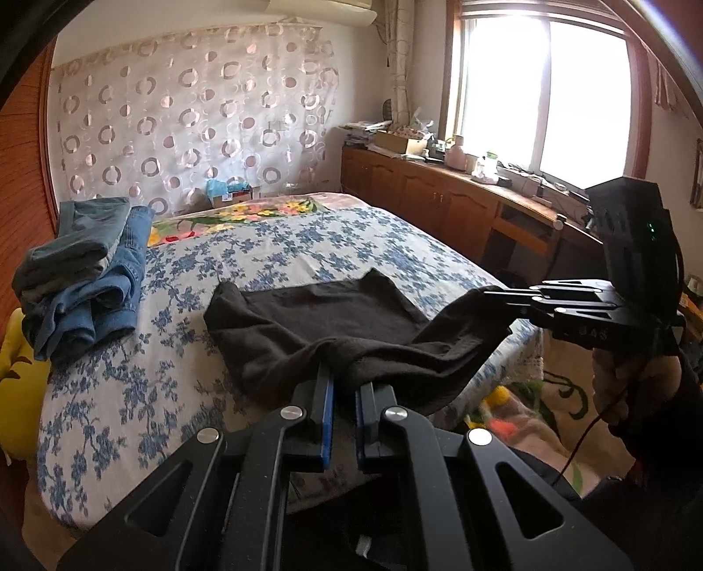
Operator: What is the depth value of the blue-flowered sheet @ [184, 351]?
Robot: The camera is separated from the blue-flowered sheet @ [184, 351] by 9.7 in.
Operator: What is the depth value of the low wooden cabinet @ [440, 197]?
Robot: The camera is separated from the low wooden cabinet @ [440, 197] by 58.4 in.
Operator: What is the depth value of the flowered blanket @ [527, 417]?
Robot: The camera is separated from the flowered blanket @ [527, 417] by 18.2 in.
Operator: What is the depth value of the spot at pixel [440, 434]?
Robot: The camera is separated from the spot at pixel [440, 434] by 2.7 in.
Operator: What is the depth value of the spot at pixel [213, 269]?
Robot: The camera is separated from the spot at pixel [213, 269] by 14.7 in.
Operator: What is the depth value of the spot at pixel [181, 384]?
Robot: The camera is separated from the spot at pixel [181, 384] by 8.4 in.
